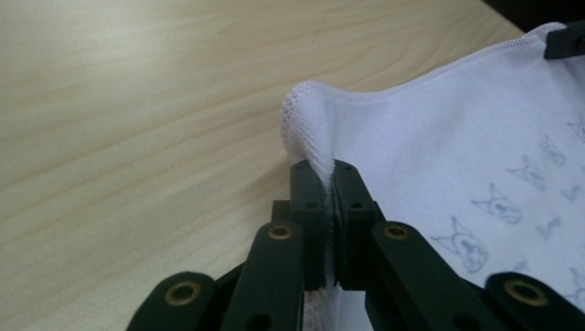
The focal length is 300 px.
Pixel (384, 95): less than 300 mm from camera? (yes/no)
yes
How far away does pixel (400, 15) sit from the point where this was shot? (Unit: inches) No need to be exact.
Roughly 11 in.
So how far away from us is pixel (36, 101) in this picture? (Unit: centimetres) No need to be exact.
Roughly 12 cm.
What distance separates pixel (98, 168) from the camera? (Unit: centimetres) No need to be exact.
It's 11 cm away.
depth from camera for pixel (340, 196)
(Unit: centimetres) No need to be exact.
8 cm, roughly.
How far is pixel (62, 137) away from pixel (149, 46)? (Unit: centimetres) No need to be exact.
About 7 cm.
